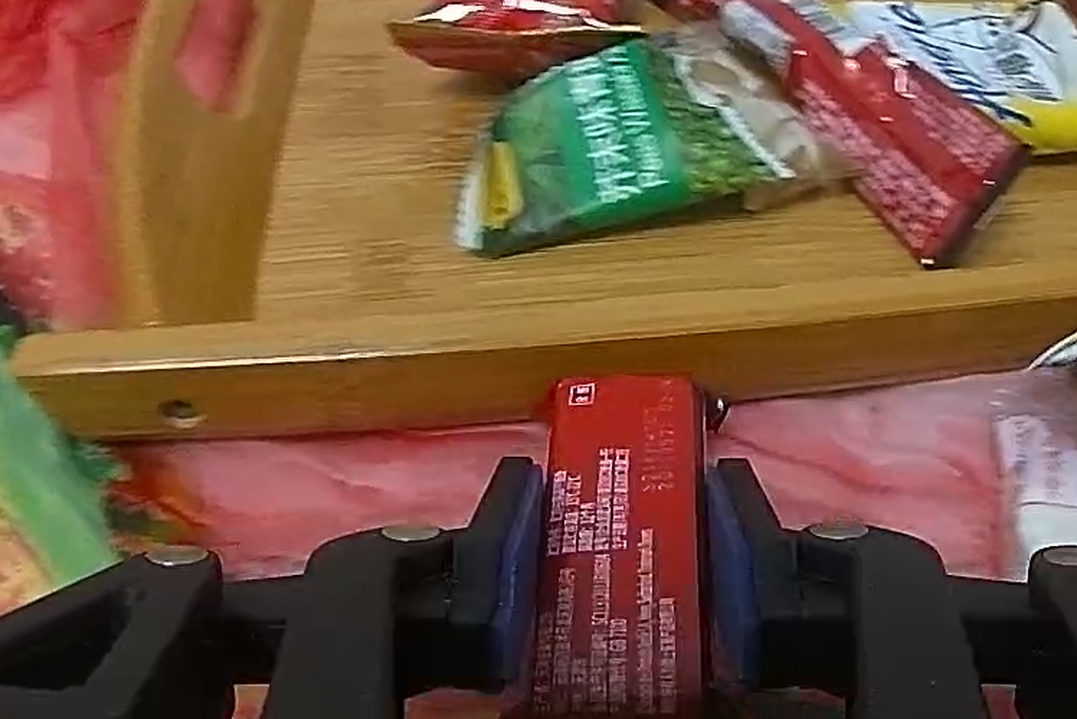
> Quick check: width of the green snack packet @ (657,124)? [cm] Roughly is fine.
4
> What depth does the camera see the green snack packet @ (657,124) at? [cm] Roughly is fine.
23
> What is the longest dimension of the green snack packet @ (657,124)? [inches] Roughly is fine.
3
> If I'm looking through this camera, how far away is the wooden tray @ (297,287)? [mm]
224
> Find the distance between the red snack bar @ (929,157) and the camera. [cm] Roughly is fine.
24
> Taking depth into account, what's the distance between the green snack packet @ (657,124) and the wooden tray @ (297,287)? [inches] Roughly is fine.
3
